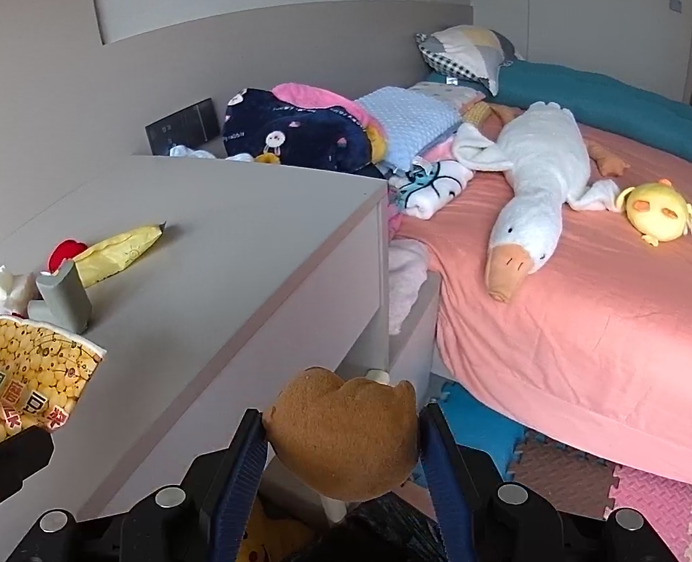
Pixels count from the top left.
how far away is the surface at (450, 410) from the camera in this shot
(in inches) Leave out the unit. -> 41.2
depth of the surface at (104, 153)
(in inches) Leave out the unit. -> 23.6
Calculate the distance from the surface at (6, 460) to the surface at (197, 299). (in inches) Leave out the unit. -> 8.5
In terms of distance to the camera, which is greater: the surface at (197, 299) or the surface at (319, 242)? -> surface at (319, 242)
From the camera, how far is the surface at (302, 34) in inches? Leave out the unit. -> 37.8
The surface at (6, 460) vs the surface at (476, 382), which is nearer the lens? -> surface at (6, 460)
